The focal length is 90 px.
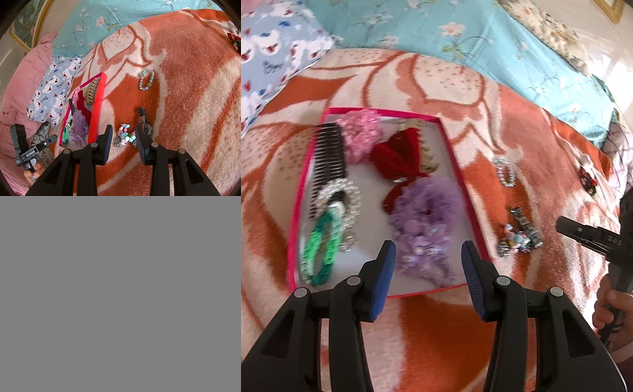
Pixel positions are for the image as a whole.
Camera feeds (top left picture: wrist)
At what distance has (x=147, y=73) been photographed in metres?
0.251

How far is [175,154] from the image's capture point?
2.59 inches

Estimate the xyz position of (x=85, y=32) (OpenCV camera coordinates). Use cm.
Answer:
(-22.0, -42.3, 40.6)

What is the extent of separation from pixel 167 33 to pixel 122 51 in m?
0.205

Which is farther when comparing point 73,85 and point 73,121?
point 73,85

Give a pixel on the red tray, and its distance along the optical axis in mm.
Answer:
(97, 108), 264 mm

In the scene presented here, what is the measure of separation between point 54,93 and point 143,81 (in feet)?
1.727

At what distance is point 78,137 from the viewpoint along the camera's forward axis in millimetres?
236

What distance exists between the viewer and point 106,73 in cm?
36.7

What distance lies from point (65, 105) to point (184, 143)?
2.054ft

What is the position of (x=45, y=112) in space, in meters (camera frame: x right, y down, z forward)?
(-0.480, 0.060, 0.433)

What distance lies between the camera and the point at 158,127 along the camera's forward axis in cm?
15.3

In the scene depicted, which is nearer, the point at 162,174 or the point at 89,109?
the point at 162,174

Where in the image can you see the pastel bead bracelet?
(126, 135)

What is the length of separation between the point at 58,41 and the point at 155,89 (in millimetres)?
776

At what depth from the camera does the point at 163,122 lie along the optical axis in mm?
150

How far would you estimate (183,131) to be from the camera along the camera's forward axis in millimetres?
113

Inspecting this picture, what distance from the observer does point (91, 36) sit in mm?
430

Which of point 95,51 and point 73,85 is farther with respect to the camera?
point 73,85
